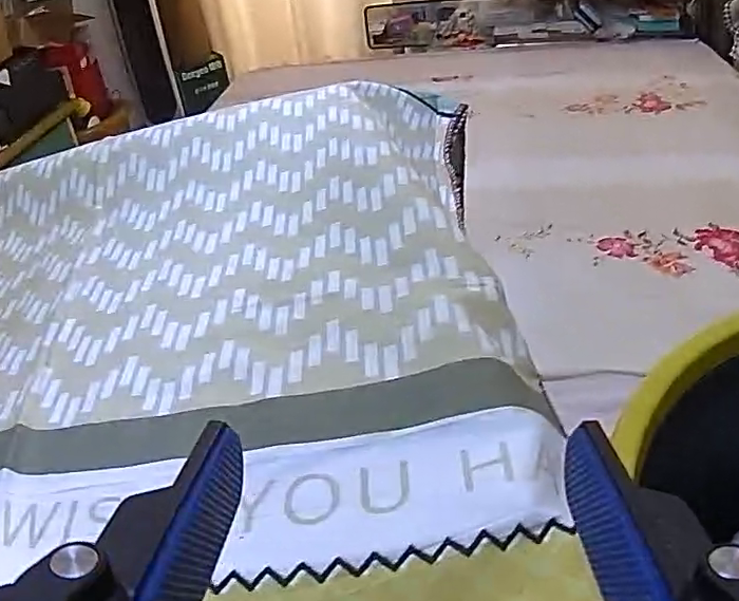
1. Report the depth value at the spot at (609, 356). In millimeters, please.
Roughly 928 millimetres.
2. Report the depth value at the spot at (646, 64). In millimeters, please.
Roughly 1884 millimetres.
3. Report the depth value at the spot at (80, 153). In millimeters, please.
Roughly 386 millimetres.
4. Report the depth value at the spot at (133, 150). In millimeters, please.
Roughly 381 millimetres.
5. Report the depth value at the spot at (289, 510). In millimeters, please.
Roughly 187 millimetres.
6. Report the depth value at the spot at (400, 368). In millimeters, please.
Roughly 228 millimetres.
